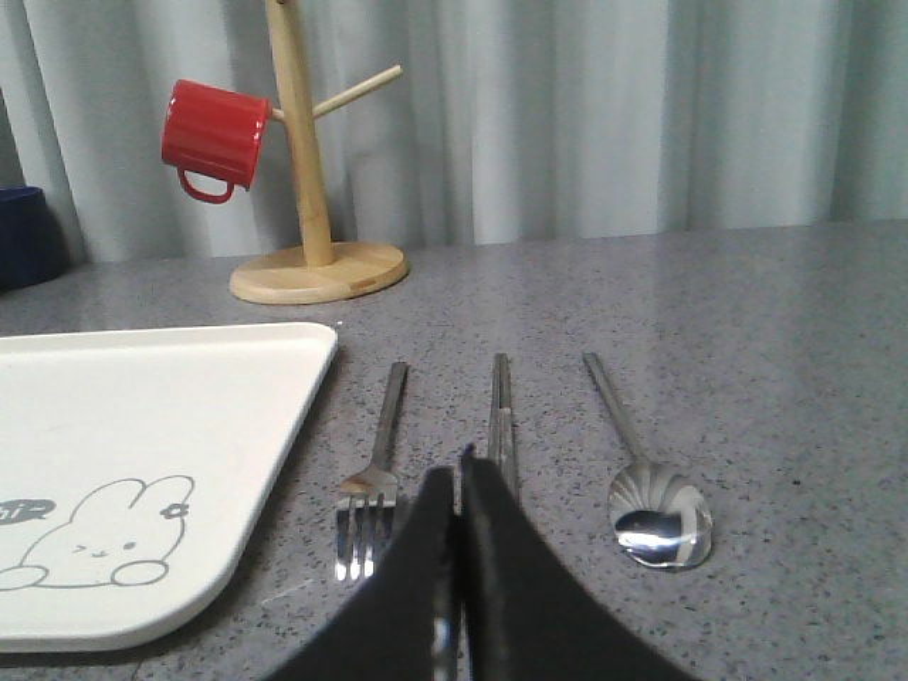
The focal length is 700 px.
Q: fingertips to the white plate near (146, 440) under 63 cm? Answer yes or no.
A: yes
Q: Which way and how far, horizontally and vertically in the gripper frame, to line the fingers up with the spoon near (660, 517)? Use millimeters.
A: To center the spoon near (660, 517) on the tool axis, the gripper moves 75 mm to the right and 88 mm down.
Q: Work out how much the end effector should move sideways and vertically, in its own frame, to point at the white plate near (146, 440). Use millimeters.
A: To line the gripper up with the white plate near (146, 440) in its own frame, it should move 156 mm to the left and 108 mm down.
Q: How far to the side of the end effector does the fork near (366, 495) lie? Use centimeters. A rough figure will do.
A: For the fingers to line up with the fork near (366, 495), the hand should shift 4 cm to the left.
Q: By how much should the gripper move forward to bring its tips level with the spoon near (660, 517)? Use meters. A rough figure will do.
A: Ignoring sideways offset, the spoon near (660, 517) is ahead of the fingertips along the gripper's axis by 0.12 m.
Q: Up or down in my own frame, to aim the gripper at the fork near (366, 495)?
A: To aim directly at the fork near (366, 495), the end effector must shift, in its own frame, down.
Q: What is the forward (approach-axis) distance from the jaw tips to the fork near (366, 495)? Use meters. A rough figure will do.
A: The approach-axis offset between the TCP and the fork near (366, 495) is 0.13 m.
